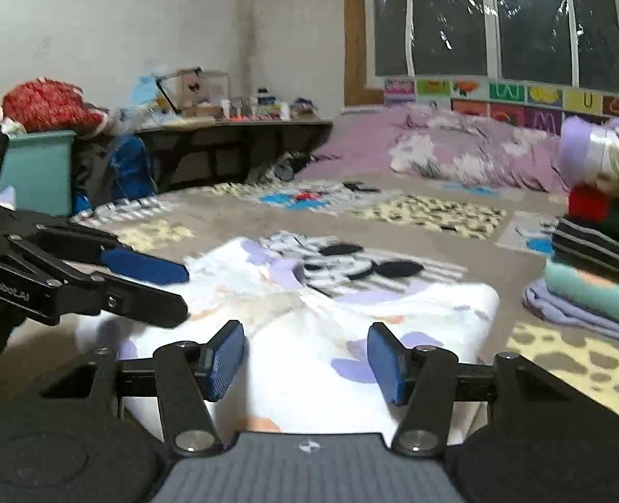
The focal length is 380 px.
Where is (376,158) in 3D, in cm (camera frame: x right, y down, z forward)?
(26.2, -36.2, 144.6)

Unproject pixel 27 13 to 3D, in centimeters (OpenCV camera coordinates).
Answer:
(-128.3, -107.4, 110.4)

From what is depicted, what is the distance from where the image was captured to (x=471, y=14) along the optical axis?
4.588ft

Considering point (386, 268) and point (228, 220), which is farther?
point (228, 220)

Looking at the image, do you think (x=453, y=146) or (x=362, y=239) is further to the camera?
(x=453, y=146)

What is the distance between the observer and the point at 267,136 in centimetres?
223.3

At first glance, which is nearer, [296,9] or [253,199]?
[253,199]

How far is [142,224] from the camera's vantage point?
2.163ft

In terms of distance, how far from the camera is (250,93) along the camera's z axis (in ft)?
7.520

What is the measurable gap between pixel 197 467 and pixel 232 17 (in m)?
2.564

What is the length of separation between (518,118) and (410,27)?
2.293 feet

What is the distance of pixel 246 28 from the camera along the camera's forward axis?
2.165m

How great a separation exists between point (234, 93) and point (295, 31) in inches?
21.72

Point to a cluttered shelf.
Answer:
(230, 127)

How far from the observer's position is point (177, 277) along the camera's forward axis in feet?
0.793

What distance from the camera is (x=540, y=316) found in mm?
321

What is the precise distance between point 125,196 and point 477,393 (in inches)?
57.03

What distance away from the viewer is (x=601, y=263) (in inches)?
10.73
